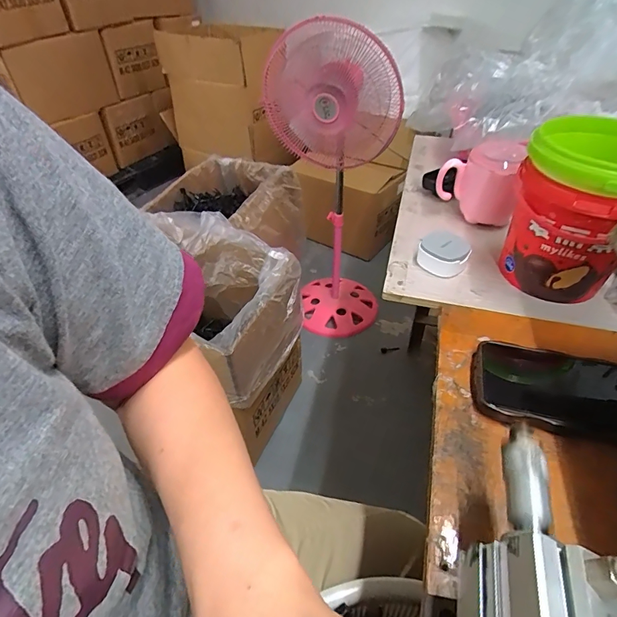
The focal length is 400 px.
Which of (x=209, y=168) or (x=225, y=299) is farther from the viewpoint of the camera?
(x=209, y=168)

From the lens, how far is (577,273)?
1.342 feet

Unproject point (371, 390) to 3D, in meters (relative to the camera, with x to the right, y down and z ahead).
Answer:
(0.188, 0.244, 1.202)

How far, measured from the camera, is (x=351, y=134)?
1.08m

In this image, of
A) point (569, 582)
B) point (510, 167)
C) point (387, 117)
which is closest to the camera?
point (569, 582)

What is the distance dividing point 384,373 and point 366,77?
799mm

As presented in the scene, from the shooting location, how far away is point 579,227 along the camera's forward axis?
37.3 cm

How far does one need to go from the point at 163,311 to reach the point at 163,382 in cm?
5.0

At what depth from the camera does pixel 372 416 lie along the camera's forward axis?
114.8cm

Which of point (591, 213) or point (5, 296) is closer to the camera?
point (5, 296)

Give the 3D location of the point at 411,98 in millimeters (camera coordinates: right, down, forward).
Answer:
(363, -743, 1427)

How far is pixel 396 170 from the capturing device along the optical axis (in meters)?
1.58

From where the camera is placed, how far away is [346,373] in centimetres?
125.4

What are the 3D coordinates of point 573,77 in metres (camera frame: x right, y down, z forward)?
(0.373, -0.326, 0.569)

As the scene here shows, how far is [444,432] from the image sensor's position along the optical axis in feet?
1.07

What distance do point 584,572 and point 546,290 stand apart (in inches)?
12.83

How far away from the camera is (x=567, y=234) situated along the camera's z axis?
0.38 metres

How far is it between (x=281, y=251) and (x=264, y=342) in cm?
21.7

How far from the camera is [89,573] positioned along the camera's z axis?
159 mm

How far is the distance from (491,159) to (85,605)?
1.786ft

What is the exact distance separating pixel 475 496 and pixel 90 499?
24.7cm

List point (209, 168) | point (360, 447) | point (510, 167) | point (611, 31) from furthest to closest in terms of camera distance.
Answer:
point (209, 168) > point (360, 447) > point (611, 31) > point (510, 167)

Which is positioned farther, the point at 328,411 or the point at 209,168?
the point at 209,168
